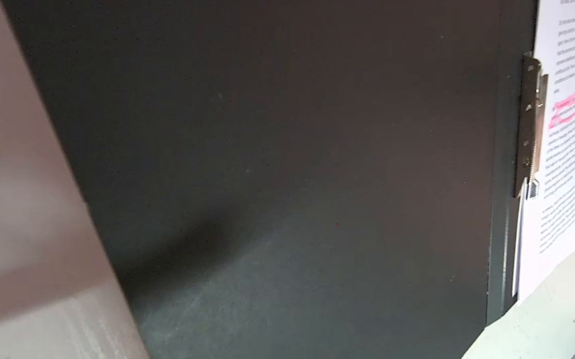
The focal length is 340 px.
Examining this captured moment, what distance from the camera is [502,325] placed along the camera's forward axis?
0.940 ft

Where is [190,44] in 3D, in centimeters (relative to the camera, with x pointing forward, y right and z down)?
(11.1, -2.9, -3.8)

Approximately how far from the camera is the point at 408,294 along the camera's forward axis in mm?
191

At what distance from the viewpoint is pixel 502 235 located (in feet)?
0.808

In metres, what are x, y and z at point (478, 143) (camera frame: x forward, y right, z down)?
(0.202, 0.119, -0.021)

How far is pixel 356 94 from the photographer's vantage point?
146mm

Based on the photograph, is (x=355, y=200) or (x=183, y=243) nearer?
(x=183, y=243)

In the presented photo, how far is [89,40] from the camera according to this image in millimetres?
101

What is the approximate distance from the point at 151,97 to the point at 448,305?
217 mm

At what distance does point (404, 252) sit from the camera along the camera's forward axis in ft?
0.595

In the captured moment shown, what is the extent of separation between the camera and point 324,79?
137mm

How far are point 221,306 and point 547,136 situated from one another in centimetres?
27.5

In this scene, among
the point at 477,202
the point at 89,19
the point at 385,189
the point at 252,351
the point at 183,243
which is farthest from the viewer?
the point at 477,202

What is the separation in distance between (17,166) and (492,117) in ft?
0.759

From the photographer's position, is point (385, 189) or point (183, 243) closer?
point (183, 243)

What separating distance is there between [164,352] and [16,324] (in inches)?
1.78

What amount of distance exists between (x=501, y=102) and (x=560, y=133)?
4.41 inches

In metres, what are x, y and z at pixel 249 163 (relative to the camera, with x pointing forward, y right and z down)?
(0.127, -0.013, -0.005)

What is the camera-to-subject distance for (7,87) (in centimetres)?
9.8

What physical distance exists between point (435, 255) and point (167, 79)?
170 millimetres

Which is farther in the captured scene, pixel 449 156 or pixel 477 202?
pixel 477 202

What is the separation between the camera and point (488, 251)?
0.239m

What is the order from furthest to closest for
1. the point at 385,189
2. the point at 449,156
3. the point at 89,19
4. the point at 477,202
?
the point at 477,202 → the point at 449,156 → the point at 385,189 → the point at 89,19
